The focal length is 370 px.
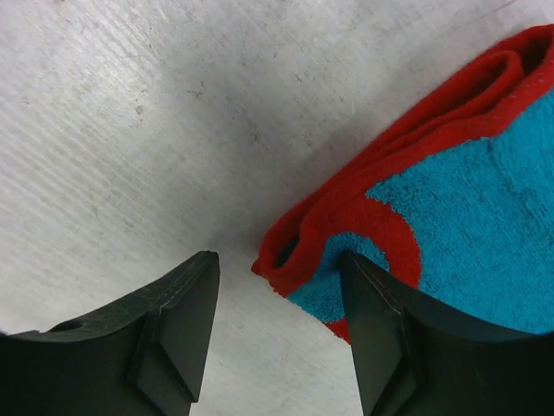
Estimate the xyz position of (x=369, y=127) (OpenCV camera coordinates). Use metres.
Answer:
(0.033, -0.029, 0.131)

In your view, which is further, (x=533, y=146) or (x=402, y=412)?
(x=533, y=146)

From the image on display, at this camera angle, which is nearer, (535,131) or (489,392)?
(489,392)

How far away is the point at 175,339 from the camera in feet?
0.293

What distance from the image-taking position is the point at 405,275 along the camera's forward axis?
140 millimetres

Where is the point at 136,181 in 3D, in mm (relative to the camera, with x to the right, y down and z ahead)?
(-53, -10, 137)

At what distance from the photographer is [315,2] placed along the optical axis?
0.110 metres

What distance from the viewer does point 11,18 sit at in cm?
10.8

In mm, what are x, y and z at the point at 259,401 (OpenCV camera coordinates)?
(-10, 113, 212)

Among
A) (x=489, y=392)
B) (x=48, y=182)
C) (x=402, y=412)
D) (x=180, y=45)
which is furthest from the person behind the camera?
(x=48, y=182)

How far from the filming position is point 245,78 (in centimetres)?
12.1

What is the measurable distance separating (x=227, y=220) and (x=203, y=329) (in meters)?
0.045

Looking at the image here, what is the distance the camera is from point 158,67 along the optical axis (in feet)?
0.384

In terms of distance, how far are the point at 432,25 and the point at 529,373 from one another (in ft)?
0.359

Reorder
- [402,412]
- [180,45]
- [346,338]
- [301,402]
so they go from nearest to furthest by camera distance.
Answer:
[402,412] → [180,45] → [346,338] → [301,402]

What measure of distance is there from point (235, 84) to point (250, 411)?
0.188 m

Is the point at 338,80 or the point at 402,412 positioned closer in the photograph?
the point at 402,412

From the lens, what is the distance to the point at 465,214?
13.1 centimetres

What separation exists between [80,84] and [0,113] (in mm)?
30

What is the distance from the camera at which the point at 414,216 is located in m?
0.129

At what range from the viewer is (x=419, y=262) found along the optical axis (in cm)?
13.9

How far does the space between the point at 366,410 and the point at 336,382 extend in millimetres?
110

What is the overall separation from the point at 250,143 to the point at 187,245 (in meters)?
0.052
